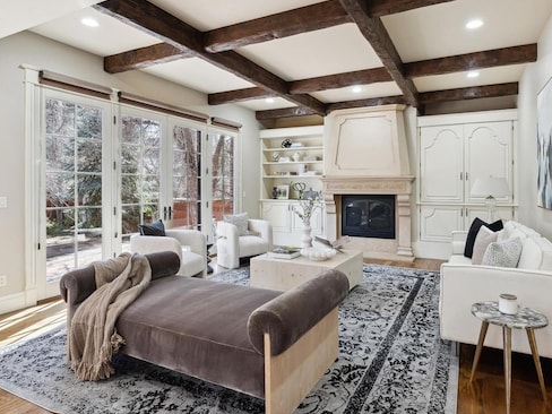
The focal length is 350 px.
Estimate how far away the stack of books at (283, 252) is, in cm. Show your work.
Opposite edges: (266, 253), (301, 253)
Real span ≈ 36.5 cm
Span in pixels = 301 − 266 = 35 px
Distance = focal length × real span ÷ span in pixels = 350 × 36.5 ÷ 35 = 365.0 cm
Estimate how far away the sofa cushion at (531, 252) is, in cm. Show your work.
Opposite edges: (530, 236), (530, 269)
Real span ≈ 22.1 cm
Span in pixels = 269 − 236 = 33 px
Distance = focal length × real span ÷ span in pixels = 350 × 22.1 ÷ 33 = 234.4 cm
